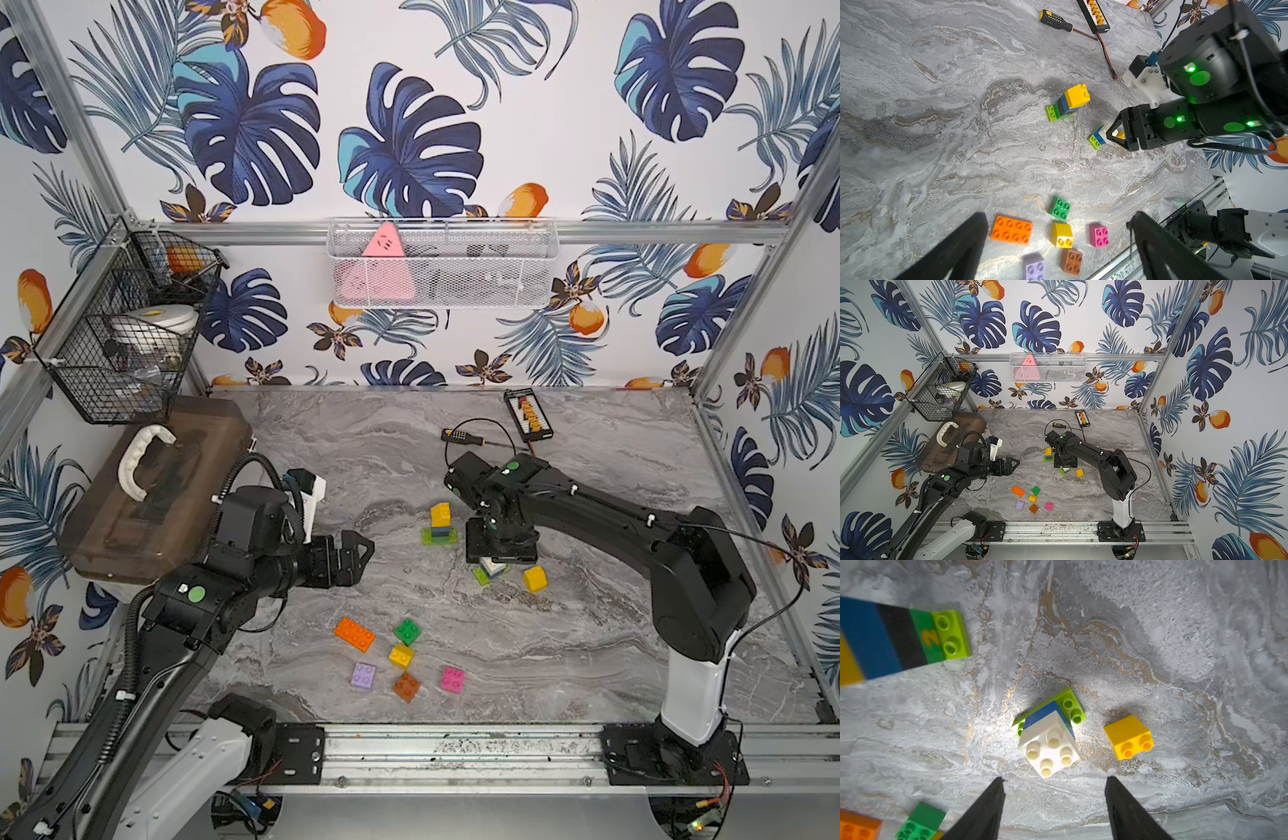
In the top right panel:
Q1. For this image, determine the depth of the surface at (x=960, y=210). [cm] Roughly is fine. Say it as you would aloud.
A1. twenty-four centimetres

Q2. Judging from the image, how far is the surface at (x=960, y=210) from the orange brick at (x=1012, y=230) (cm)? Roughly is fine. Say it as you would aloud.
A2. nine centimetres

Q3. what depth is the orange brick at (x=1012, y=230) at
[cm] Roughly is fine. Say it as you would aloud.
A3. twenty-six centimetres

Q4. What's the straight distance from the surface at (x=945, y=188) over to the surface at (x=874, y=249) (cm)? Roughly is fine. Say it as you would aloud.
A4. nine centimetres

